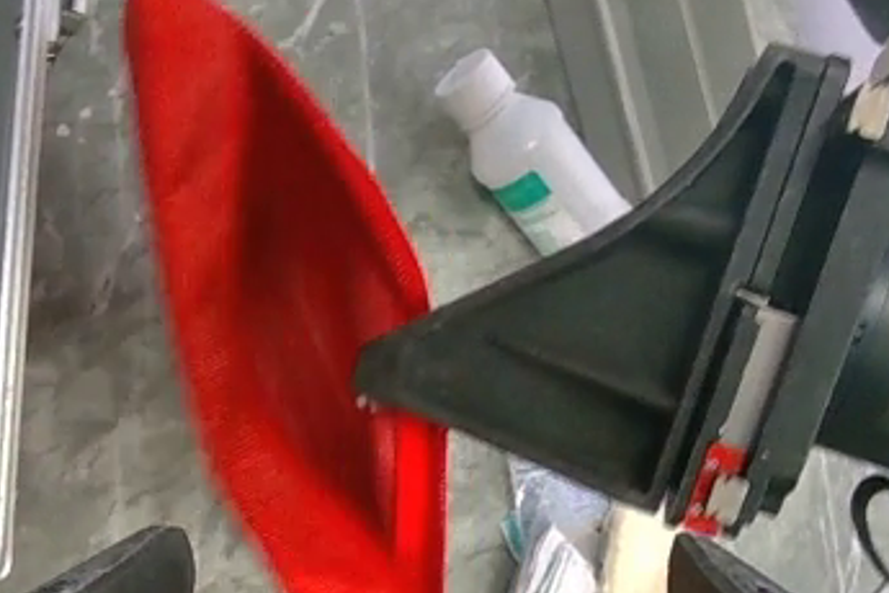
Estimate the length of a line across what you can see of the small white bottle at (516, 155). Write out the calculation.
True size ~ 4.3 cm
Edge pixels: (481, 181), (565, 121)
Size in the image = sqrt((565 - 481)**2 + (181 - 121)**2) = 103 px
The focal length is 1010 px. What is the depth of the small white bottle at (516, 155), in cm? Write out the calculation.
Depth = focal length * true size / size in the image = 1010 * 4.3 / 103 = 42.2 cm
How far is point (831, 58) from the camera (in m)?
0.197
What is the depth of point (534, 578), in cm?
42.4
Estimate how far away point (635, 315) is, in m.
0.224
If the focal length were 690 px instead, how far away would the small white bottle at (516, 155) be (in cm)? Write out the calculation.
Depth = focal length * true size / size in the image = 690 * 4.3 / 103 = 28.8 cm
